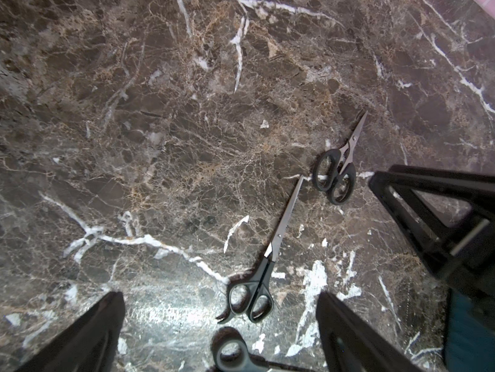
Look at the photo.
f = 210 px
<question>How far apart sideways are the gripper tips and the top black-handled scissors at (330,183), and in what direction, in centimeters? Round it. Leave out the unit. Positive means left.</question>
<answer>-12</answer>
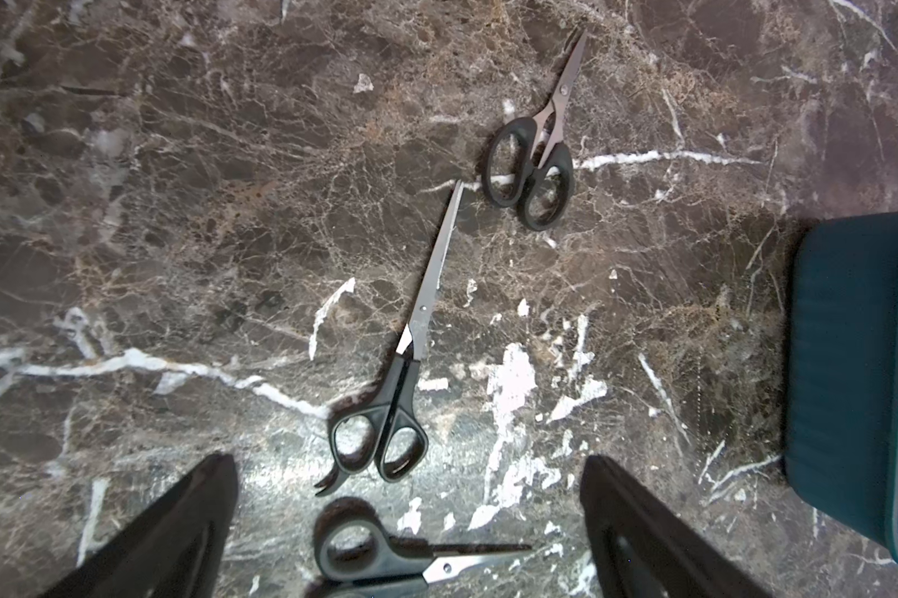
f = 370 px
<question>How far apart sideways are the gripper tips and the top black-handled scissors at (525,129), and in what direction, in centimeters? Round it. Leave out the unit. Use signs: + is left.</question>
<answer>-7</answer>
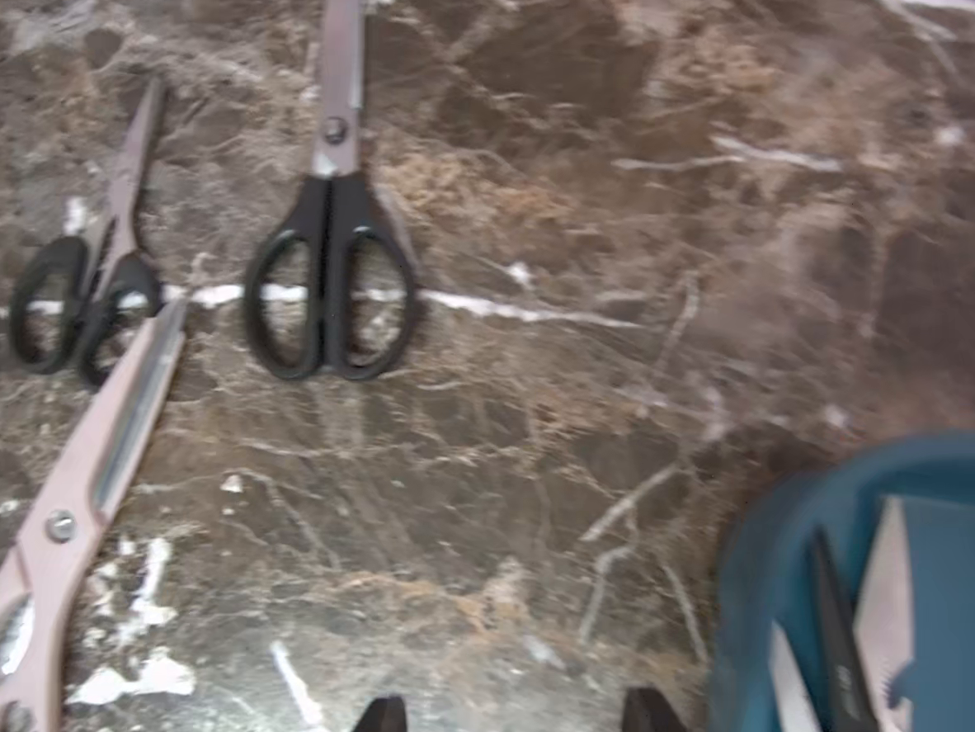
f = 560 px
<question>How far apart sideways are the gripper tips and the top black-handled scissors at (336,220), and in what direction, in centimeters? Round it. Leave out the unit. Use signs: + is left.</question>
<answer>6</answer>
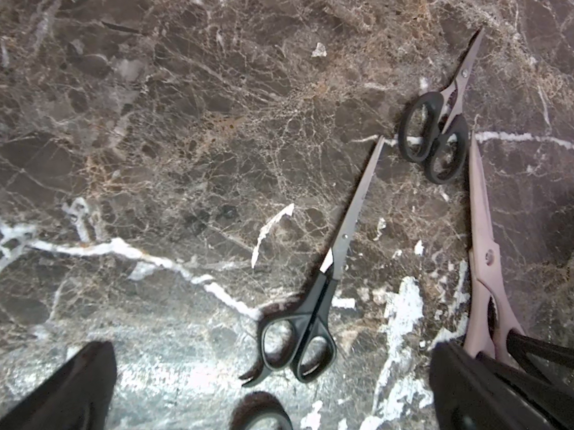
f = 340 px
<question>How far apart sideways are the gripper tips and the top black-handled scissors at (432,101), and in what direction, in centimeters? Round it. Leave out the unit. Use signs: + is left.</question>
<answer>-11</answer>
